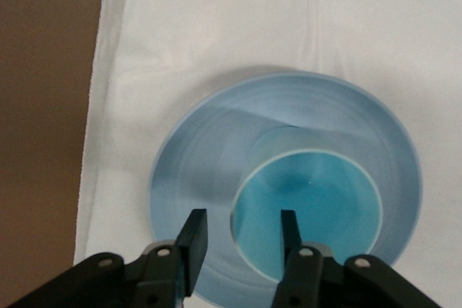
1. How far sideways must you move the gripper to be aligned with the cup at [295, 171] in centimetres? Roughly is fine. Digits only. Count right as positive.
3
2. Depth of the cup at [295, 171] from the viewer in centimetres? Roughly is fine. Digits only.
23
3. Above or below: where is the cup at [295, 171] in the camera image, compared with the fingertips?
above
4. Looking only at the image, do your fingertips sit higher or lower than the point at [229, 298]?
higher
